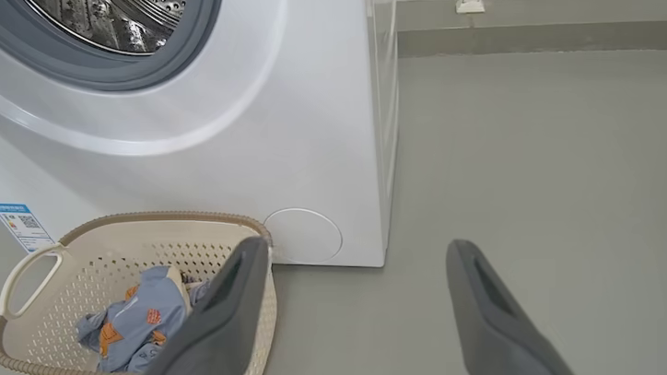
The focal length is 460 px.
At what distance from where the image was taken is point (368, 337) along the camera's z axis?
55.4 cm

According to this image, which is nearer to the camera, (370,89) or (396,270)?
(370,89)

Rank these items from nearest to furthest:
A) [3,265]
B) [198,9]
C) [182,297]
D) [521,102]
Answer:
[198,9] < [182,297] < [3,265] < [521,102]

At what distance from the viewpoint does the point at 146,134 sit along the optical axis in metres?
0.544

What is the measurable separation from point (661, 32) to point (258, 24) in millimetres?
1053

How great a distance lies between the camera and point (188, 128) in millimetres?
525

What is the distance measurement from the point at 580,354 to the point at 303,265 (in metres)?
0.359

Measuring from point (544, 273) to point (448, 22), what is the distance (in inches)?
27.94

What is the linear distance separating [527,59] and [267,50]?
33.19 inches

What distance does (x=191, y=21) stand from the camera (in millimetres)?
436

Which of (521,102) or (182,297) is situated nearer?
(182,297)

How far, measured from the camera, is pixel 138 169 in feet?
1.839

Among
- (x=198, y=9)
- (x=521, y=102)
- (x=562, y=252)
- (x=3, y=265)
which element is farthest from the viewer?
(x=521, y=102)

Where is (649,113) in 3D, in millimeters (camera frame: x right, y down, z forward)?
(599, -139, 840)

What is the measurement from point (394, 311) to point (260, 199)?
0.219 meters

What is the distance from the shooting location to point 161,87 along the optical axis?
500 millimetres

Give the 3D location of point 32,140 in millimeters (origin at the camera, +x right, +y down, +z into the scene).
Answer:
(-368, -57, 556)

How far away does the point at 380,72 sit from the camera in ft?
1.565

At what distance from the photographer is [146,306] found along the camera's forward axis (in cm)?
51.3

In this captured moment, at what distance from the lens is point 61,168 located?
22.88 inches

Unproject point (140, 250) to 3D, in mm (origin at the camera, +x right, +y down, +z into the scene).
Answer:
(-255, 83, 608)

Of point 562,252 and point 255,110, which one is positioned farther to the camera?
point 562,252

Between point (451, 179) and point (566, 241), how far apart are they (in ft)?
0.669
